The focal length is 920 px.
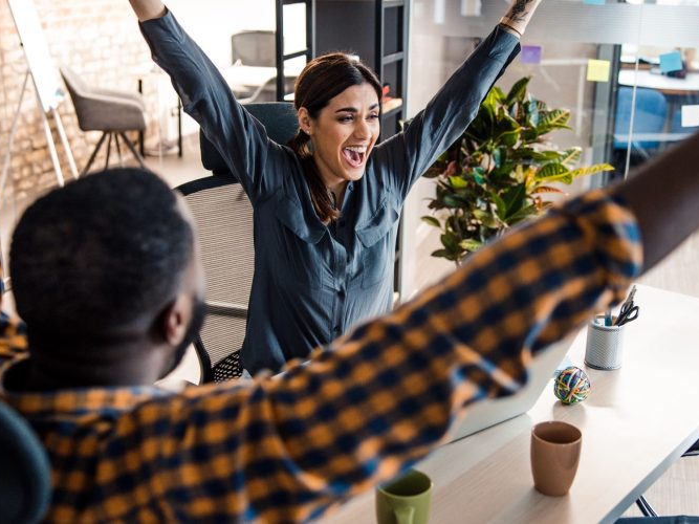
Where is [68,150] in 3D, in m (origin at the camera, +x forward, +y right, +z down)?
(6.05, -1.83, -0.73)

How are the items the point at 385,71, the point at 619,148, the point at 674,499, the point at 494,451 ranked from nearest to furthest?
the point at 494,451, the point at 674,499, the point at 385,71, the point at 619,148

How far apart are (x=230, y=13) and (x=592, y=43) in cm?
312

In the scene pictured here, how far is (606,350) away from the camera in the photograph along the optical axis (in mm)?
2012

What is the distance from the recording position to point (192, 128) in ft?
23.9

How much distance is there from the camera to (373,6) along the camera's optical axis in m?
3.68

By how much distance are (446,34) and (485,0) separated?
24 cm

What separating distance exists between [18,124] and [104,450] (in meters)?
5.93

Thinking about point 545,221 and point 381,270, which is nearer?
point 545,221

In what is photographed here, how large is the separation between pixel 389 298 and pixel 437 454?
71 cm

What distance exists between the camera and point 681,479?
9.94ft

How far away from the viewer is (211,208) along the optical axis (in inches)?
91.4

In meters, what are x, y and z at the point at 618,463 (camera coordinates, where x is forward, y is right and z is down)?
(1.61, 0.47, 0.35)

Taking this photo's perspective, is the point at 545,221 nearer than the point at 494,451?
Yes

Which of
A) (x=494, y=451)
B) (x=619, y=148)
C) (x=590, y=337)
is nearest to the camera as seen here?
(x=494, y=451)

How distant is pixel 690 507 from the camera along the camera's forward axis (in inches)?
112

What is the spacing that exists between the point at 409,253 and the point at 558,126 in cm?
189

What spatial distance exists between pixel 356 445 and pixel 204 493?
0.11 meters

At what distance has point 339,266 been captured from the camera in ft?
6.71

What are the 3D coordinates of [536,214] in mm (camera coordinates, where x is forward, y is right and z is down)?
(2718, 553, -141)

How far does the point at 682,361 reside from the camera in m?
2.08

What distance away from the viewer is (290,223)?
1990 millimetres

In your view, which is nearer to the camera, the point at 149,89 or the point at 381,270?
the point at 381,270
